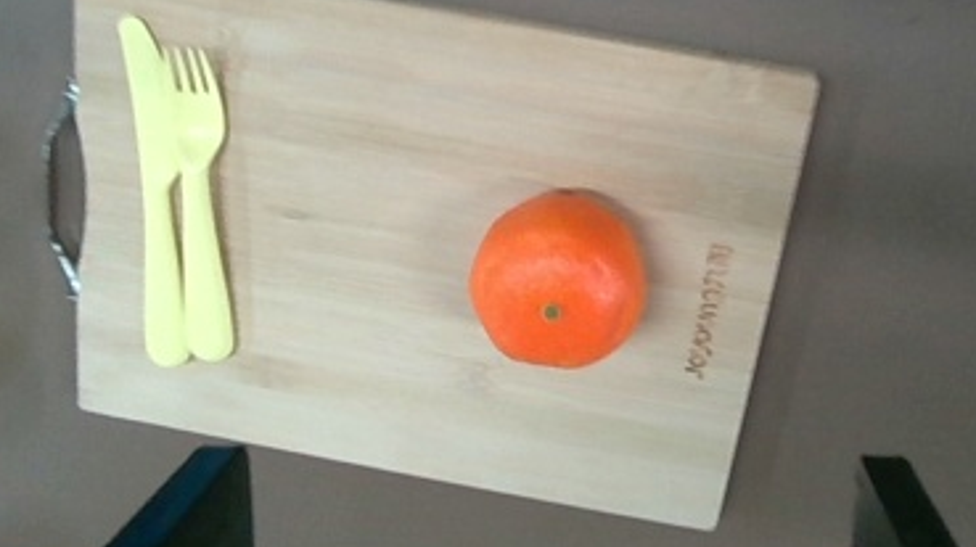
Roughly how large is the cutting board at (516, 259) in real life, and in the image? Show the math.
Actual size ≈ 32.3 cm
Opposite edges: (85, 184), (768, 303)
Apparent size = √((768 - 85)² + (303 - 184)²) = 693 px
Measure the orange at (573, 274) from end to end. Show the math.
Actual size ≈ 7.1 cm
Opposite edges: (481, 321), (635, 244)
Apparent size = √((635 - 481)² + (321 - 244)²) = 172 px
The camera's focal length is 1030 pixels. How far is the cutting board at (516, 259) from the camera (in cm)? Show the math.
Distance = focal length × actual size / apparent size = 1030 × 32.3 / 693 = 48.0 cm
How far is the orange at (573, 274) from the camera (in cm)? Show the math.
Distance = focal length × actual size / apparent size = 1030 × 7.1 / 172 = 42.5 cm
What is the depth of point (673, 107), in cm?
44.5
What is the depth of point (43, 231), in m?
0.50
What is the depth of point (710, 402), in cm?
48.8
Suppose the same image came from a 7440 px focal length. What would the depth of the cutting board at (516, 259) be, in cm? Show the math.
Distance = focal length × actual size / apparent size = 7440 × 32.3 / 693 = 346.8 cm
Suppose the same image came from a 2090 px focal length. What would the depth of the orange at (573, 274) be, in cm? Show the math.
Distance = focal length × actual size / apparent size = 2090 × 7.1 / 172 = 86.3 cm
